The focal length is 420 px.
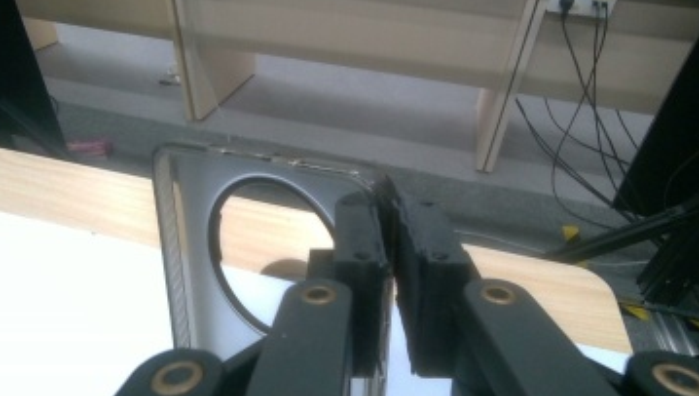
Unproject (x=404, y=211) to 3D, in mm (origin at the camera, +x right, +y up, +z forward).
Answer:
(13, -3, 99)

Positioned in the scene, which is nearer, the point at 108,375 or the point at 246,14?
the point at 108,375

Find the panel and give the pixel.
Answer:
(222, 246)

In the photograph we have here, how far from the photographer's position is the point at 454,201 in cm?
150.2

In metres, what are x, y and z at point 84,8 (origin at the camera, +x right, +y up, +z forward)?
(-1.002, 0.715, 1.577)

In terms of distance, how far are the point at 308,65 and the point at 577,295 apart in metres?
2.241

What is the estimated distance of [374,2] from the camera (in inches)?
53.55

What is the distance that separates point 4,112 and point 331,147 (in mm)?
1064

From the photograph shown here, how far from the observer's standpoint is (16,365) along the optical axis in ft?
0.773

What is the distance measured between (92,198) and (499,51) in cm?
131.6

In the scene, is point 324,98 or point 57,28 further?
point 57,28

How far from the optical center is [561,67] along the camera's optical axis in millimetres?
1339

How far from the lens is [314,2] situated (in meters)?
1.398

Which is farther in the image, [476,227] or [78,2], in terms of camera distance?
[78,2]

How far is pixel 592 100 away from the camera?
1.372 metres

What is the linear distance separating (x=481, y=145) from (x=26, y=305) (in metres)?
1.560

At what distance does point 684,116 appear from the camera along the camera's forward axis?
1026 mm

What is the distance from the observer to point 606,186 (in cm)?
160.0
